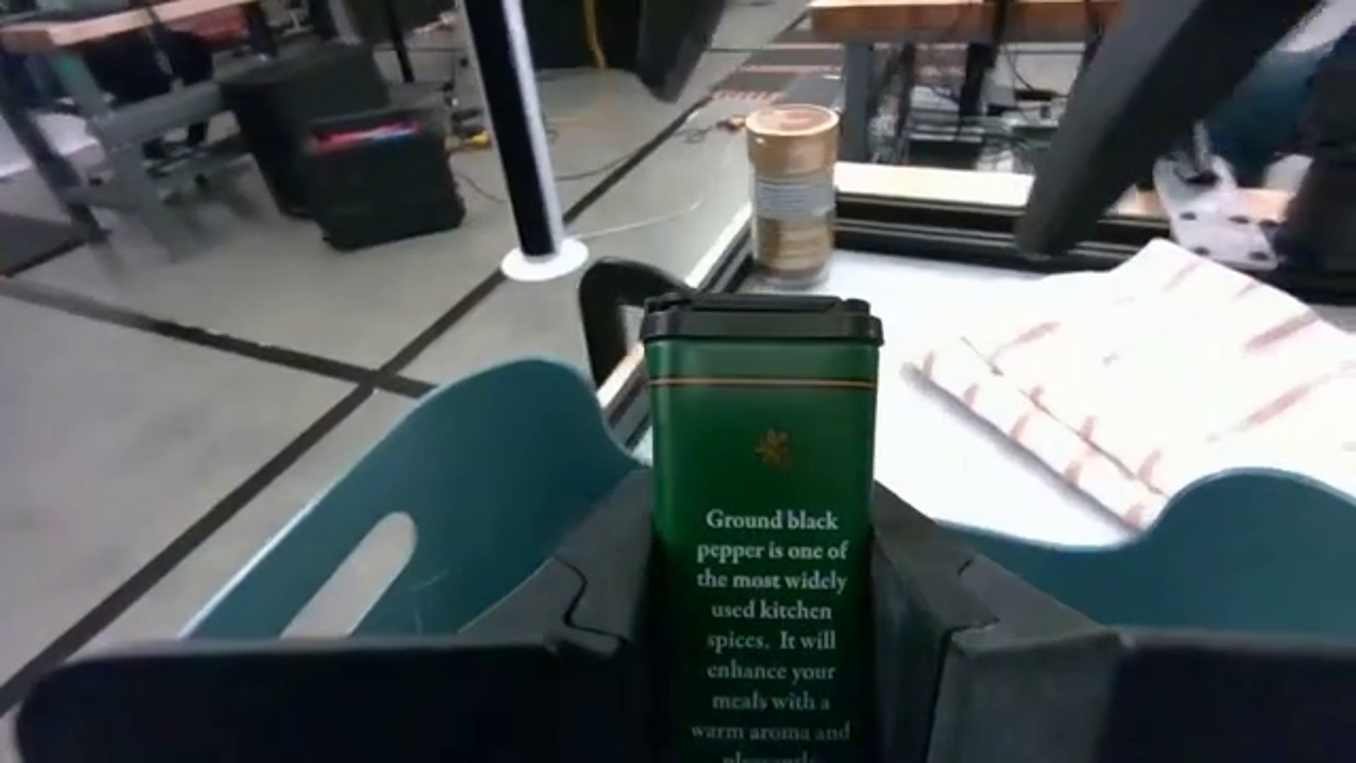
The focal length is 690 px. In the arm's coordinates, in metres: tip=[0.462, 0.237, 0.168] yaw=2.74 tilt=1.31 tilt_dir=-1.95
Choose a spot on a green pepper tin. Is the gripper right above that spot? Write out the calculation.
Green pepper tin: at (761, 520)
Where the gripper would land: (745, 506)
Gap right in the image ≈ 0.001 m
Gap up in the image ≈ -0.020 m
Image right, in the arm's axes = (cos(yaw), sin(yaw)) = (cos(2.74), sin(2.74)) = (-0.920, 0.391)
Image up, in the arm's axes = (-sin(yaw), cos(yaw)) = (-0.391, -0.920)
Move = gap right × image right + gap up × image up = 0.001 × (-0.920, 0.391) + (-0.020) × (-0.391, -0.920) = (0.007, 0.019) m
Target = tip + move = (0.462, 0.237) + (0.007, 0.019) = (0.469, 0.256) m
Distance to move = √(0.007² + 0.019²) = 0.02025 m
Lined up (within 0.02 m)? 0.02025 ≥ 0.02, so no
